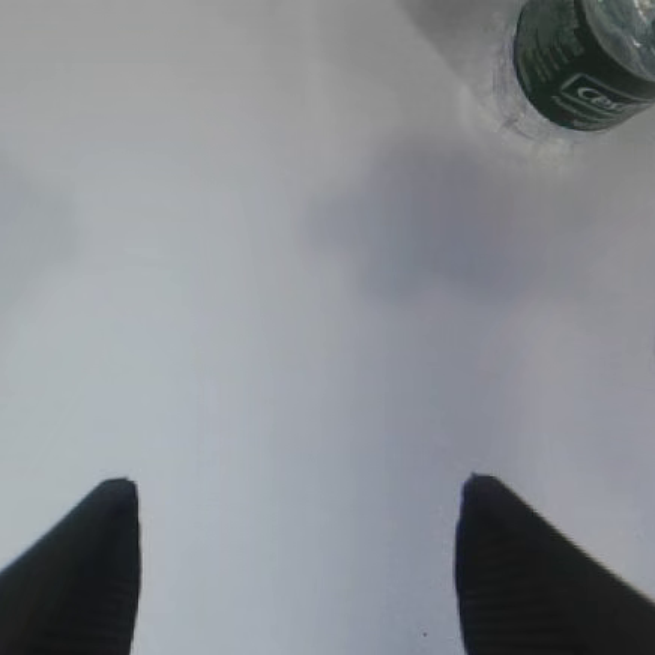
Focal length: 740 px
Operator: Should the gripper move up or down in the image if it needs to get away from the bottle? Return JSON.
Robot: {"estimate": "down"}
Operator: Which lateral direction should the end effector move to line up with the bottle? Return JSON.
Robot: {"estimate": "right"}
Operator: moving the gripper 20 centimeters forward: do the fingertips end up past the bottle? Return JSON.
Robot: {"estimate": true}
